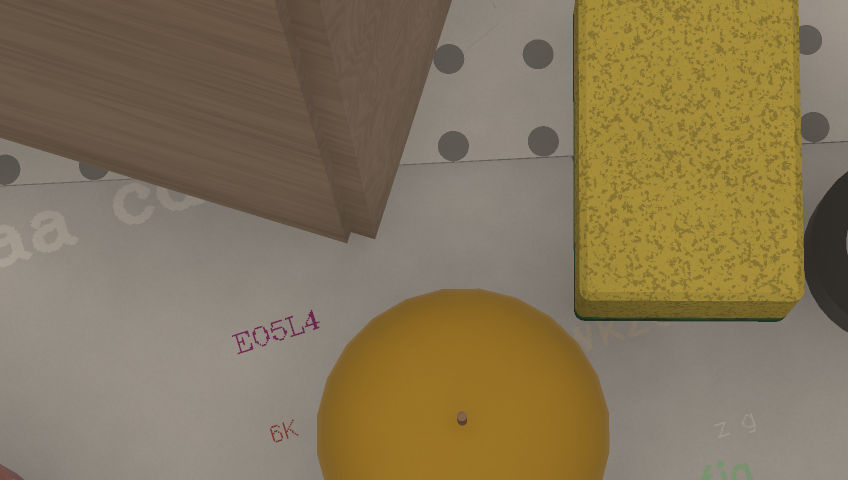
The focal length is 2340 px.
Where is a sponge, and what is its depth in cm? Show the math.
Location: (687, 160)
Opposite edges: (573, 161), (801, 161)
Size in the image = 801 - 573 = 228 px
Real size ≈ 6.1 cm
Distance from the camera = focal length × real size / size in the image = 2340 × 6.1 / 228 = 62.6 cm
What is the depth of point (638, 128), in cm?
63.3
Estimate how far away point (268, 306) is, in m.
0.669
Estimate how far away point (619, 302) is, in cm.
63.0
